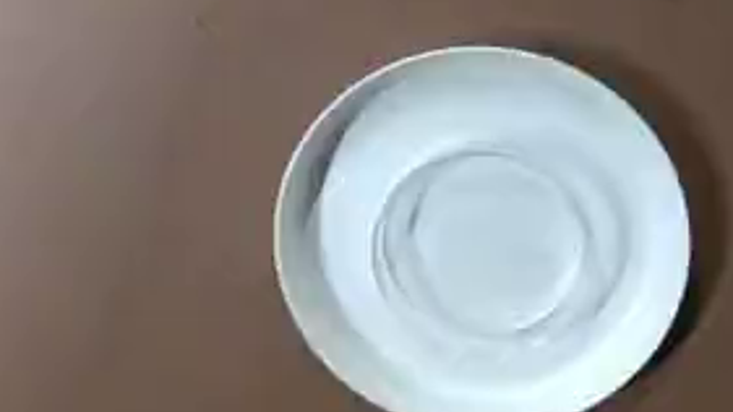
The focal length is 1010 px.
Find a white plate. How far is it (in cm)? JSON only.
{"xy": [483, 243], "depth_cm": 46.4}
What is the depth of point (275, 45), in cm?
46.0
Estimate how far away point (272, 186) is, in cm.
47.7
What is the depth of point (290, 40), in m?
0.458
